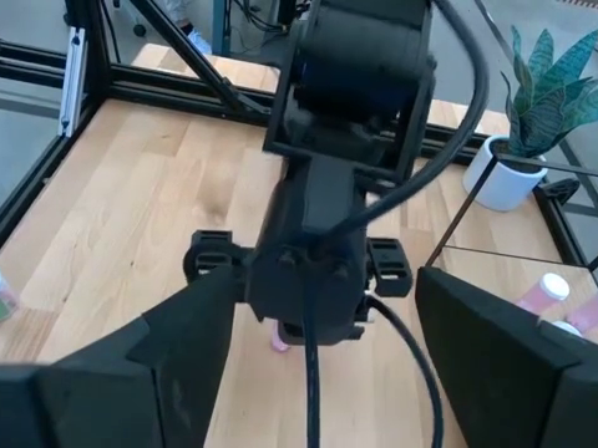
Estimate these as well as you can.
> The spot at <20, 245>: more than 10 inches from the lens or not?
yes
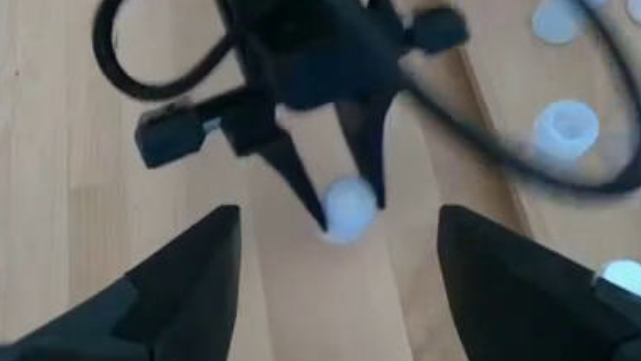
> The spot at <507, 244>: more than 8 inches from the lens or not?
no
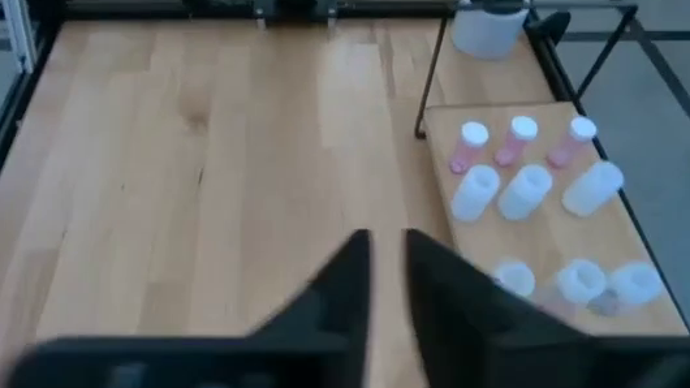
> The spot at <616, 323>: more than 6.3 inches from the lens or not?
yes
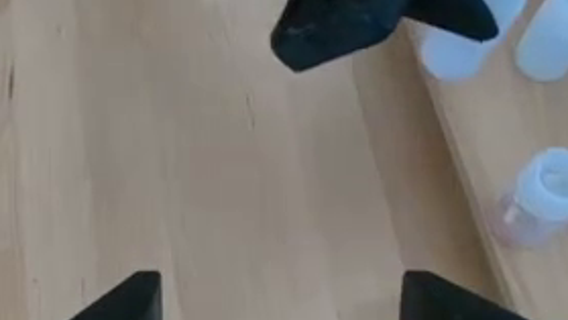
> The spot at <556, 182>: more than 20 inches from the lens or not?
no
